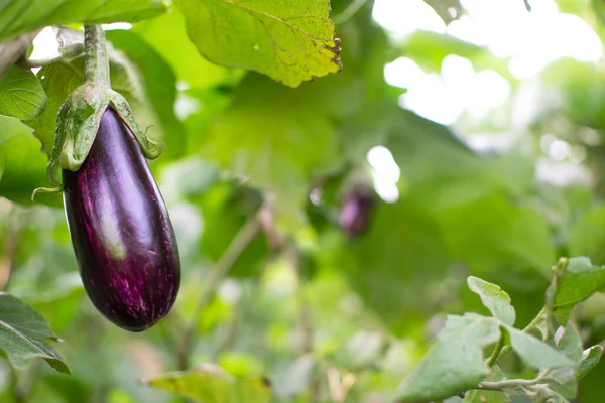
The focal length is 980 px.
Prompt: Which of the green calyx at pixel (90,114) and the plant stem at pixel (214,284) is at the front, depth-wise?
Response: The green calyx, it seems.

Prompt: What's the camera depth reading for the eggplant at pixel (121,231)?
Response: Estimated at 630 mm.

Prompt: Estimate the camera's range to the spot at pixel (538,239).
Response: It's 1058 mm away.

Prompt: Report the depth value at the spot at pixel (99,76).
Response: I'd estimate 655 mm.

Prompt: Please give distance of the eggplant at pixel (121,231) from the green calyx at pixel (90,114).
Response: I'd say 79 mm.

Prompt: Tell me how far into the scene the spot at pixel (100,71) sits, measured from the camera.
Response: Maybe 657 mm.

